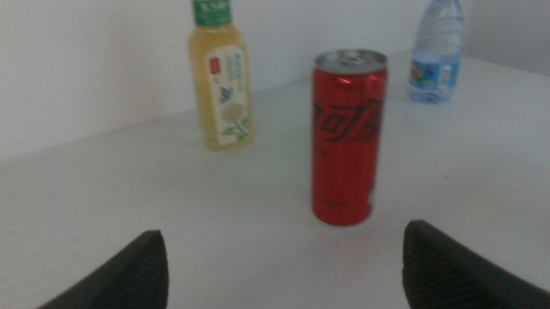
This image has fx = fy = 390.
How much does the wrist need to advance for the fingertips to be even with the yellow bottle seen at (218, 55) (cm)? approximately 34.1 cm
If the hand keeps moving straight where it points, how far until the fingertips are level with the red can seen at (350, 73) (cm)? approximately 17.3 cm
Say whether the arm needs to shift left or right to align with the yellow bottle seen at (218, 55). left
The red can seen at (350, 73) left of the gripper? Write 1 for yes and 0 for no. 0
